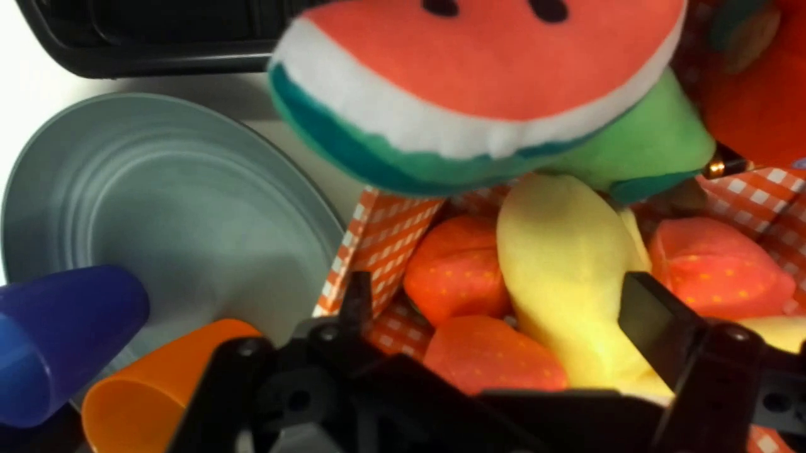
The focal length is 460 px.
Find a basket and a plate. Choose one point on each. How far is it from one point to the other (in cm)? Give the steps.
Basket: at (393, 235), depth ≈ 17.7 cm
Plate: at (183, 207), depth ≈ 28.1 cm
Offset in the image plane ≈ 13.1 cm
Depth offset = 28.1 - 17.7 = 10.4 cm
Straight-line distance = √(offset in the image plane² + depth offset²) = √(13.1² + 10.4²) = 16.7 cm
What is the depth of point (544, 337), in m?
0.166
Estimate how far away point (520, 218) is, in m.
0.167
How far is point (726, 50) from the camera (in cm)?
14.5
